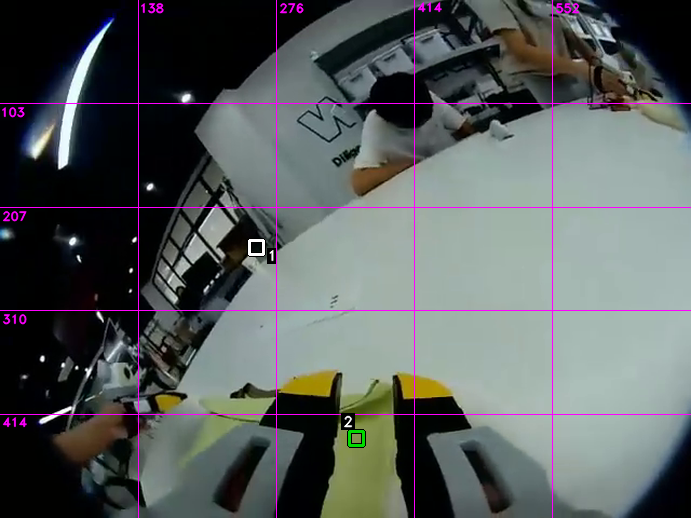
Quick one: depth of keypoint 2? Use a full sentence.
Keypoint 2 is at a depth of 13.8cm.

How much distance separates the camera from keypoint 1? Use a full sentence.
Keypoint 1 has a depth from the camera of 243.5cm.

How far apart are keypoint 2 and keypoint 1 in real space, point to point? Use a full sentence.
Taking depth into account, keypoint 2 and keypoint 1 are 259.6cm apart.

